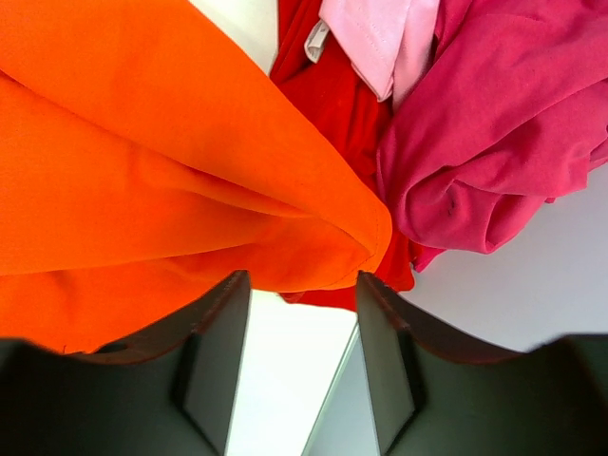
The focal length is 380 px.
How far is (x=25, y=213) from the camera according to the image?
0.187m

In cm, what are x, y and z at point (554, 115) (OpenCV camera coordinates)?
(14.9, -6.5, 21.7)

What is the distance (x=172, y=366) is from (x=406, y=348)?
0.147 ft

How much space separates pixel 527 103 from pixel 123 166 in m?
0.238

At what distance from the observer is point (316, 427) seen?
447 millimetres

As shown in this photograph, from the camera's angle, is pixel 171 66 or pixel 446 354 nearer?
pixel 446 354

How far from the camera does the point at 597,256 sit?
321 millimetres

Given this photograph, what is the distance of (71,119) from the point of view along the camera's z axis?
191 mm

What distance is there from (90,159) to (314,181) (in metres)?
0.121

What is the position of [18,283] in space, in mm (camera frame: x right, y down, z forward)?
(-158, 32, 206)

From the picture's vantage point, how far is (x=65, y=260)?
0.199 m

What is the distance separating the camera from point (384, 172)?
0.987 feet

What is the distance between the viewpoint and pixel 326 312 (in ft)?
1.249

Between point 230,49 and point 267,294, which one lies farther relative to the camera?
point 267,294

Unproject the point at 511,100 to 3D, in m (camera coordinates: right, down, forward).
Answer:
(0.127, -0.076, 0.224)

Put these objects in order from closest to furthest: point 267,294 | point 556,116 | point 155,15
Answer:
point 155,15
point 556,116
point 267,294

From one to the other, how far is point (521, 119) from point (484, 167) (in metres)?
0.035

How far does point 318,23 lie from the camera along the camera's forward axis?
226mm

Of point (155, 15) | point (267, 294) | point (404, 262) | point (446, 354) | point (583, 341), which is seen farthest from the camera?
point (404, 262)

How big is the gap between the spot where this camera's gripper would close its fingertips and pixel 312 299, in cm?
21.3

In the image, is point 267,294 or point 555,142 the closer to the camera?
point 555,142

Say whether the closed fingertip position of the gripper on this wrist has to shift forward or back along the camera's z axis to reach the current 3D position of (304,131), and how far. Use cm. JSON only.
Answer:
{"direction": "forward", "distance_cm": 5.4}

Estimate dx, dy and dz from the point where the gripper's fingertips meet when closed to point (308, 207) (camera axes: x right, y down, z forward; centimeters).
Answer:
(0.4, -3.1, 5.4)

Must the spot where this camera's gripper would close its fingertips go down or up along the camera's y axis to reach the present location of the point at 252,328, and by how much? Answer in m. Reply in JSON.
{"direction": "down", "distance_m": 0.069}

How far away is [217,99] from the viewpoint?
188 millimetres

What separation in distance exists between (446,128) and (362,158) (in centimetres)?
7.2

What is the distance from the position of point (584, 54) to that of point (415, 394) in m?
0.237
